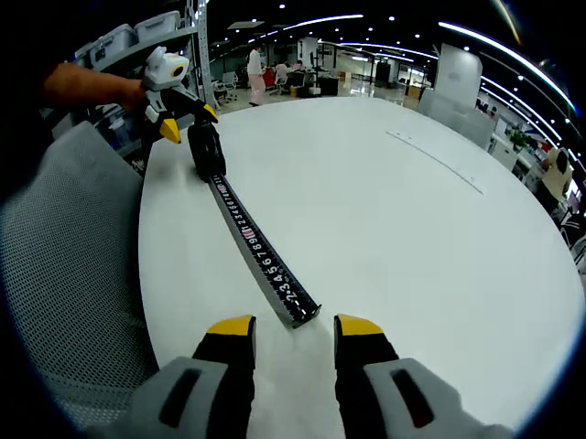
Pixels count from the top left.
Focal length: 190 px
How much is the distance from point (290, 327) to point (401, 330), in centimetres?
roughly 9.7 centimetres
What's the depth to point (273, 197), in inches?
9.8 inches.
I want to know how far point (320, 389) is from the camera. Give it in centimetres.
Approximately 10.5 centimetres.
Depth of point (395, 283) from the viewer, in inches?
6.5 inches, roughly.
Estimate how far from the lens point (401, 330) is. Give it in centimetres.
13.3 centimetres.
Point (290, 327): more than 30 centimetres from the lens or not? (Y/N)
N
